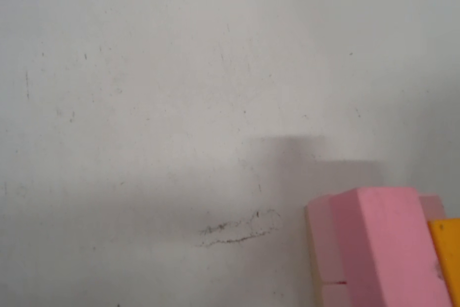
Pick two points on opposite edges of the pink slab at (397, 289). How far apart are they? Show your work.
Real size ≈ 3.3 cm
Endpoints: (352, 303), (441, 277)
Apparent size = √((441 - 352)² + (303 - 277)²) = 93 px
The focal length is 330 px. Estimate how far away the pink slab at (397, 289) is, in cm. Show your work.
Distance = focal length · real size / apparent size = 330 · 3.3 / 93 = 11.7 cm
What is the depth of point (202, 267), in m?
0.125
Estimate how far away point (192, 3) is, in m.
0.170
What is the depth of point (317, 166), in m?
0.162
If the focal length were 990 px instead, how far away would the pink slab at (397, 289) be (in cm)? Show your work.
Distance = focal length · real size / apparent size = 990 · 3.3 / 93 = 35.1 cm
